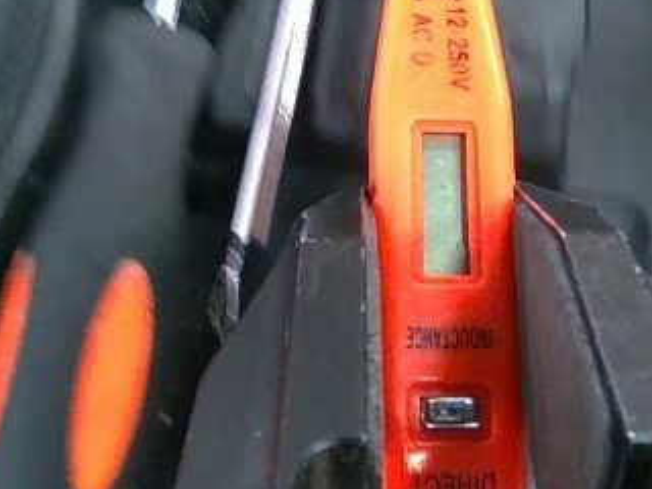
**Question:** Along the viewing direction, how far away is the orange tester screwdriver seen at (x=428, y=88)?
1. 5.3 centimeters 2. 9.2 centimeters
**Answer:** 2. 9.2 centimeters

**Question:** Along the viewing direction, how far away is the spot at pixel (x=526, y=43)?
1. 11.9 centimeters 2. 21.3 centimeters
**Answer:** 1. 11.9 centimeters

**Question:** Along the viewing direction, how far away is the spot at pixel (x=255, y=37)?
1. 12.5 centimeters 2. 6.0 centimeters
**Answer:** 1. 12.5 centimeters

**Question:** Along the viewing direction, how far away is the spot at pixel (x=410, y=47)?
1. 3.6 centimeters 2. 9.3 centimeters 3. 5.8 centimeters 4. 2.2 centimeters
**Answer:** 2. 9.3 centimeters

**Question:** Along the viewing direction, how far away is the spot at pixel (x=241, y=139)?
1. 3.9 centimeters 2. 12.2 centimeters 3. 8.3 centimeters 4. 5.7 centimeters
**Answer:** 2. 12.2 centimeters

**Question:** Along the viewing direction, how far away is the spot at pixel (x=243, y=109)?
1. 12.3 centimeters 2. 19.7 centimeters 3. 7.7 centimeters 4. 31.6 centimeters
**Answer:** 1. 12.3 centimeters

